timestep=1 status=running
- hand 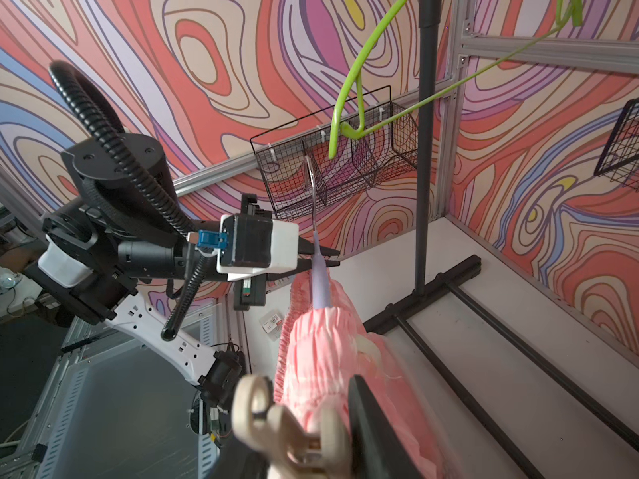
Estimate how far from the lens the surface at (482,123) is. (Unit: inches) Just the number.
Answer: 27.2
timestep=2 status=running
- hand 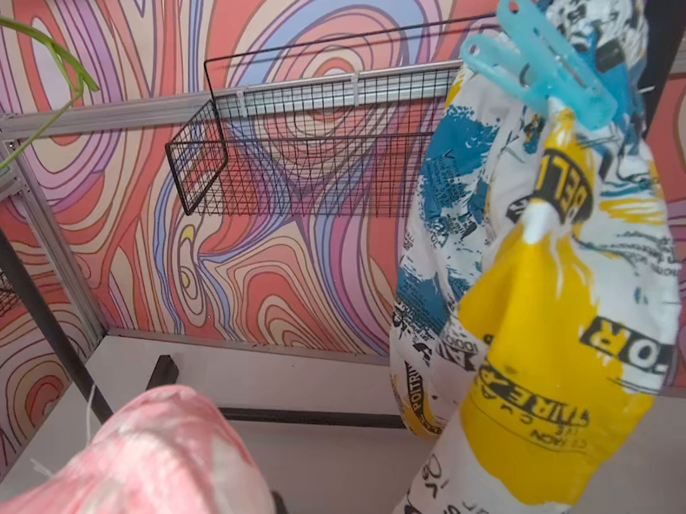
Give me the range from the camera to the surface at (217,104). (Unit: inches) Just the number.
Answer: 22.7
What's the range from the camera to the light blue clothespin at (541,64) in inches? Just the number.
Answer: 6.6
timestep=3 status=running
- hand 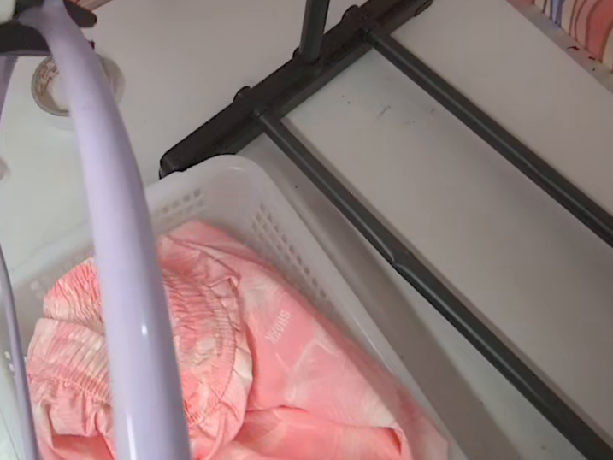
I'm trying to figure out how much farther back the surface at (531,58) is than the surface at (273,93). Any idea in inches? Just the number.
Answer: 3.9
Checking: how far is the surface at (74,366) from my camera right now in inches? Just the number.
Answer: 14.1
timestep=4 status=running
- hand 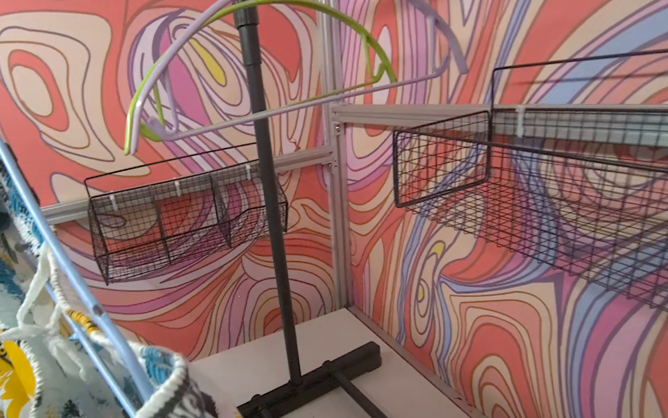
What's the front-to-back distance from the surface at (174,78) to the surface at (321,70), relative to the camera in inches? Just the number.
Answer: 5.8
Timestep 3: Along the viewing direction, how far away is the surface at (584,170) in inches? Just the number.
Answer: 25.6
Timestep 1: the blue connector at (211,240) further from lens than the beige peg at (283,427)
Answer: Yep
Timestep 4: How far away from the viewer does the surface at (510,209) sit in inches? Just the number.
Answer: 23.2
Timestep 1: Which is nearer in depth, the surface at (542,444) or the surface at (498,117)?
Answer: surface at (542,444)
